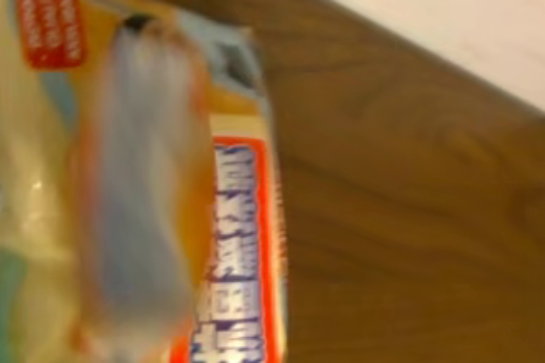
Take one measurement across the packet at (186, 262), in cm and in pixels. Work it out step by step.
True size ≈ 8.2 cm
Edges: (27, 264), (284, 262)
Apparent size = √((284 - 27)² + (264 - 262)²) = 257 px
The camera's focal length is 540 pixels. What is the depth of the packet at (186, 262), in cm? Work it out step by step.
Distance from the camera = focal length × true size / apparent size = 540 × 8.2 / 257 = 17.2 cm
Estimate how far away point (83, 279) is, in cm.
14.3
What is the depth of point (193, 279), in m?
0.159
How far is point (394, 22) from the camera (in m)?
0.333
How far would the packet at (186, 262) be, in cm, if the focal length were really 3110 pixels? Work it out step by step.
Distance from the camera = focal length × true size / apparent size = 3110 × 8.2 / 257 = 99.2 cm
